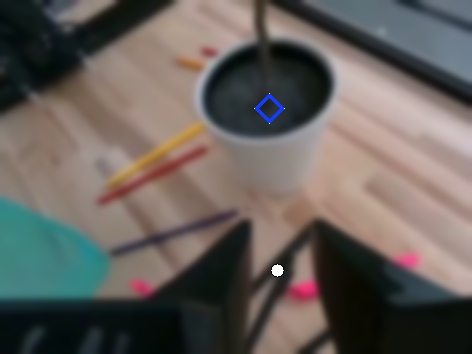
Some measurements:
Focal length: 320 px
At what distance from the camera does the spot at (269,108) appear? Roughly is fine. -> 0.31 metres.
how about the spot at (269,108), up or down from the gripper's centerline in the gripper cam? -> Up.
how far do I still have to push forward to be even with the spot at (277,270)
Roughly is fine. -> 0.19 metres.
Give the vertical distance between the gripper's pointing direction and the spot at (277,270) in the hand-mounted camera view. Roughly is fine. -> 0.16 metres down.
